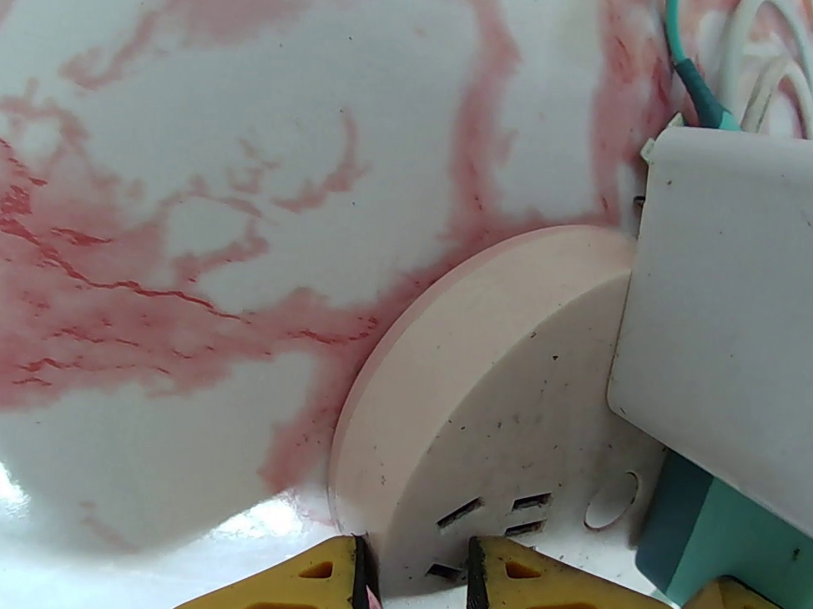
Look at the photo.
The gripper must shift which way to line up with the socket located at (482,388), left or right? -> right
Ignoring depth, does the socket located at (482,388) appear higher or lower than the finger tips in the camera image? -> higher
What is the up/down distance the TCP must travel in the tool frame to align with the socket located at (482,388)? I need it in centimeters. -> up by 3.4 cm
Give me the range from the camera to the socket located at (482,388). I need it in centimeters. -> 7.8 cm
